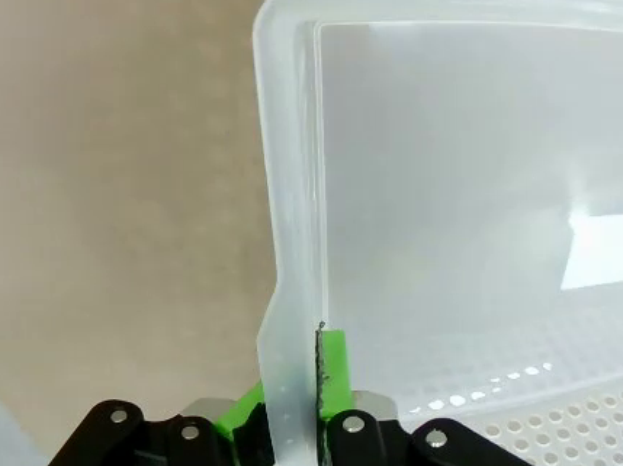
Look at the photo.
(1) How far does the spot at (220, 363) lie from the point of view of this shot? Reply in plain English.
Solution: The distance from the camera to the spot at (220, 363) is 22.9 centimeters.
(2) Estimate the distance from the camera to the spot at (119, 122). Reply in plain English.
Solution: The distance between the lens and the spot at (119, 122) is 16.9 centimeters.
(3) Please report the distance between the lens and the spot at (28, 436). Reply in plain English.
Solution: The camera is separated from the spot at (28, 436) by 25.9 centimeters.
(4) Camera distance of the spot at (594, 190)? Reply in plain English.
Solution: Seen from the camera, the spot at (594, 190) lies at a depth of 19.0 centimeters.
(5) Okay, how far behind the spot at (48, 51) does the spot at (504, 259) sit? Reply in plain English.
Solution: The spot at (504, 259) is more remote from the camera than the spot at (48, 51) by 4.5 centimeters.
